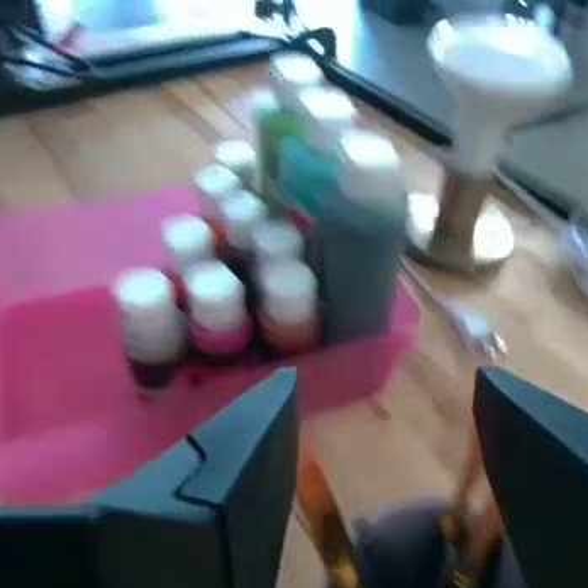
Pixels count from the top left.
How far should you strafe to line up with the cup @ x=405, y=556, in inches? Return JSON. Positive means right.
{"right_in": 0.8}

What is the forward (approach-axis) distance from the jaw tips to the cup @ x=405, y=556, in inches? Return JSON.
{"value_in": 5.0}

